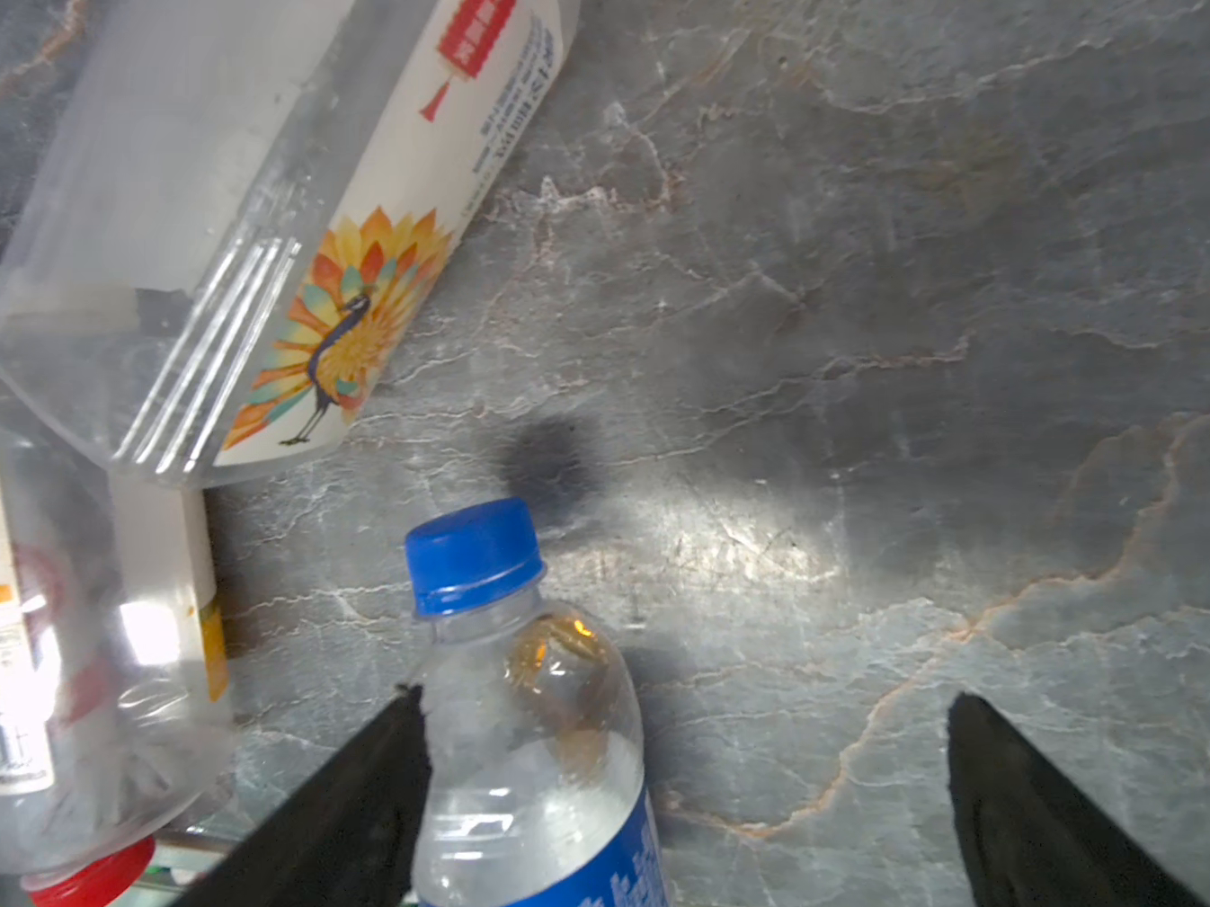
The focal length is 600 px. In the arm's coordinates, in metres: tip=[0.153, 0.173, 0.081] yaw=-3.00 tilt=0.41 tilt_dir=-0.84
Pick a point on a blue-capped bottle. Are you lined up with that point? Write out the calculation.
Blue-capped bottle: pixel (536, 863)
Where the gripper would land: (742, 549)
Error right in the picture: about -0.036 m
Error up in the picture: about -0.049 m
Picture right, in the arm's axes = (cos(yaw), sin(yaw)) = (cos(-3.00), sin(-3.00)) = (-0.990, -0.141)
Picture up, in the arm's axes = (-sin(yaw), cos(yaw)) = (0.141, -0.990)
Move = error right * picture right + error up * picture up = -0.036 * (-0.990, -0.141) + (-0.049) * (0.141, -0.990) = (0.029, 0.054) m
Target = tip + move = (0.153, 0.173) + (0.029, 0.054) = (0.182, 0.227) m
Length of the move = sqrt(0.029^2 + 0.054^2) = 0.061 m
Lined up (within 0.02 m)? 0.061 >= 0.02, so no
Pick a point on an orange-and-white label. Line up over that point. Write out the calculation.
Orange-and-white label: pixel (488, 54)
Where the gripper would land: (742, 549)
Error right in the picture: about -0.044 m
Error up in the picture: about 0.105 m
Picture right, in the arm's axes = (cos(yaw), sin(yaw)) = (cos(-3.00), sin(-3.00)) = (-0.990, -0.141)
Picture up, in the arm's axes = (-sin(yaw), cos(yaw)) = (0.141, -0.990)
Move = error right * picture right + error up * picture up = -0.044 * (-0.990, -0.141) + 0.105 * (0.141, -0.990) = (0.058, -0.098) m
Target = tip + move = (0.153, 0.173) + (0.058, -0.098) = (0.211, 0.075) m
Length of the move = sqrt(0.058^2 + (-0.098)^2) = 0.114 m
Lined up before moving (within 0.02 m)? 0.114 >= 0.02, so no
